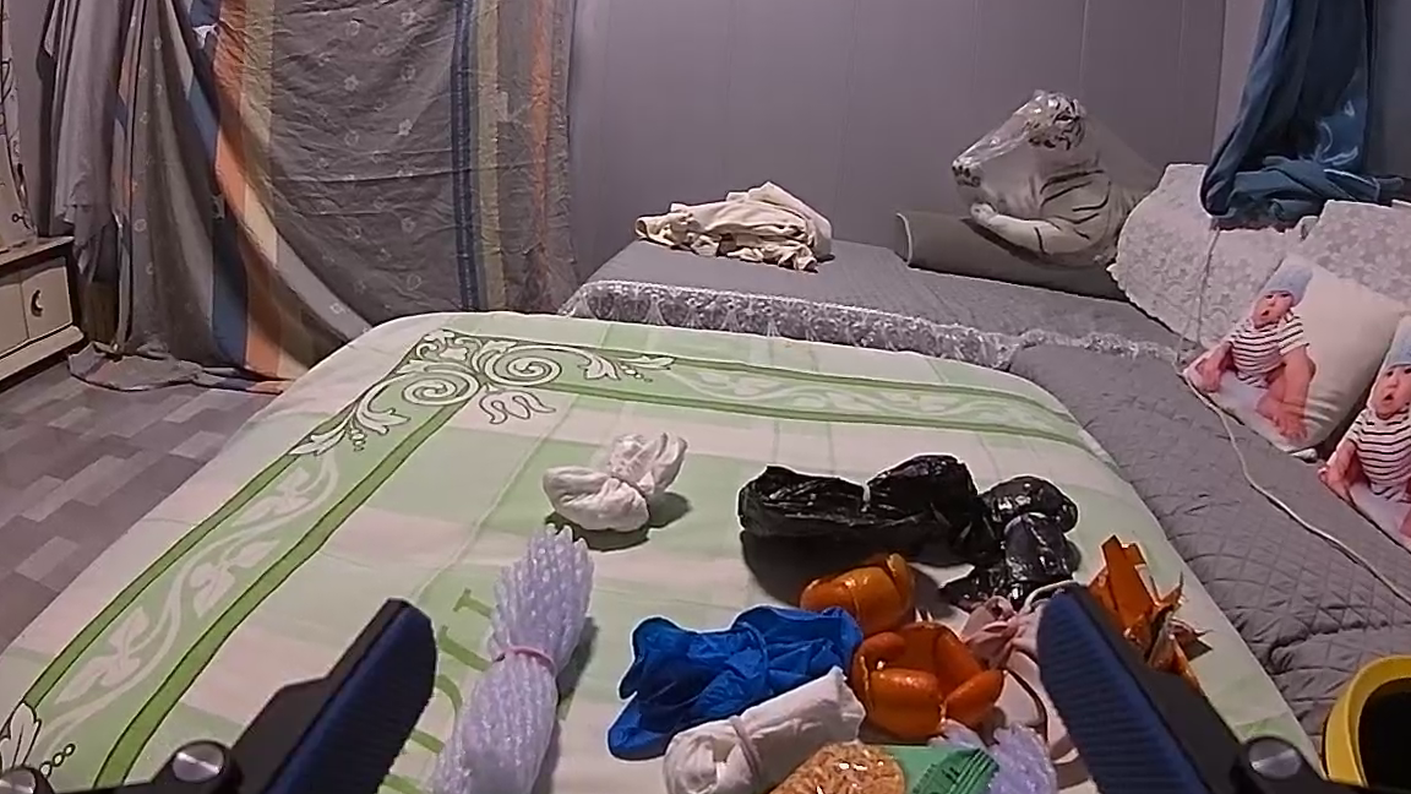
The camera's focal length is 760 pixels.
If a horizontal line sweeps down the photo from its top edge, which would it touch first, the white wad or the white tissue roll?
the white wad
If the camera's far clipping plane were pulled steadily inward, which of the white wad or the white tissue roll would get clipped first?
the white wad
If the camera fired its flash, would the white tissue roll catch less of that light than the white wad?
no
